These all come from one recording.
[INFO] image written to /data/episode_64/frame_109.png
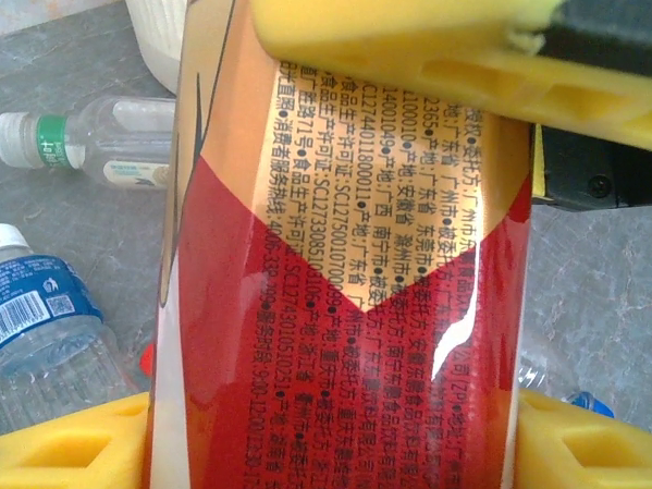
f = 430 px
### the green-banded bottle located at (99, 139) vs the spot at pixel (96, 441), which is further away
The green-banded bottle located at (99, 139)

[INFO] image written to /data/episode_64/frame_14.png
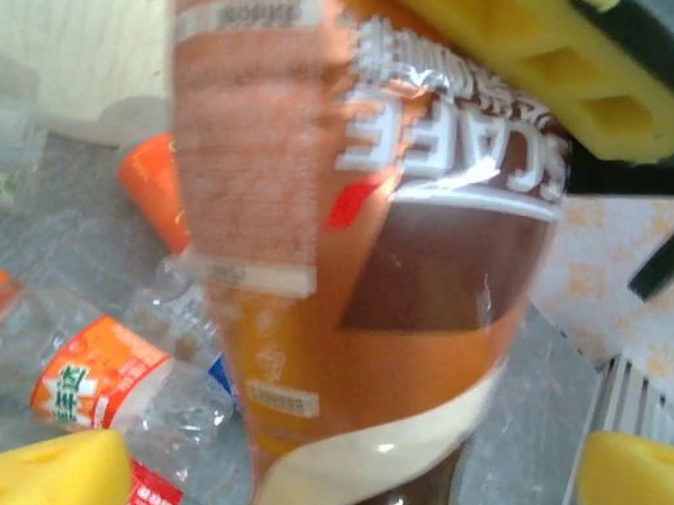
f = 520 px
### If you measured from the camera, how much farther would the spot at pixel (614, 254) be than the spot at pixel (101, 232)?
10.2 in

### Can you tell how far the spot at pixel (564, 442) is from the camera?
19.3 in

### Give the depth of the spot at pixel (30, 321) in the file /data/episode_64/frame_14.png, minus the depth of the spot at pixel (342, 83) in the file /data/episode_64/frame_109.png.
7.9 in

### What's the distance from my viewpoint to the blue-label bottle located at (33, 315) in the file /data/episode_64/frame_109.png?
8.9 in

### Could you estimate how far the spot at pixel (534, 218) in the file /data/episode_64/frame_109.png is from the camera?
16.2 in

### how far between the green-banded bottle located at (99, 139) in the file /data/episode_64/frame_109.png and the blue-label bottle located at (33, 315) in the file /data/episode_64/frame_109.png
5.4 in

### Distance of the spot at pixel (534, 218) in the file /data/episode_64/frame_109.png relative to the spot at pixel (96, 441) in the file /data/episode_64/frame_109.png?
16.5 in

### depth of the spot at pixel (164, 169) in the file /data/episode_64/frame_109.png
12.5 in

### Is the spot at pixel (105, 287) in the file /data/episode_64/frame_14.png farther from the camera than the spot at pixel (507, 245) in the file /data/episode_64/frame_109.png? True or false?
True

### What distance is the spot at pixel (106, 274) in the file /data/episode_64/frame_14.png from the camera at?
13.6 in

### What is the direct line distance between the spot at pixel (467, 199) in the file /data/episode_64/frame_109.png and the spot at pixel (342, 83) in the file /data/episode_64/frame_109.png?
0.9 in

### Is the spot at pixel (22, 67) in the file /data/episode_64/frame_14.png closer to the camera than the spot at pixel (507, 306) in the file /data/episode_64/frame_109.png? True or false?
False

